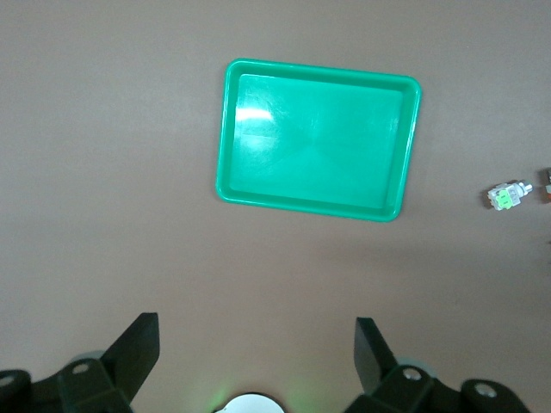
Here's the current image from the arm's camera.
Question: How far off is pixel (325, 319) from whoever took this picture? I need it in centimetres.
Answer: 67.2 cm

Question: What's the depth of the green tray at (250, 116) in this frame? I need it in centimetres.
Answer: 60.9 cm

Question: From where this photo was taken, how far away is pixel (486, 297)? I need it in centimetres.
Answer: 64.2 cm

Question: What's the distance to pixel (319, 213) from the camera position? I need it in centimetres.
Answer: 61.2 cm

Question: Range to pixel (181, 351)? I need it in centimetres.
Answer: 70.6 cm

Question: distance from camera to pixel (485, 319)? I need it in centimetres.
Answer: 65.0 cm

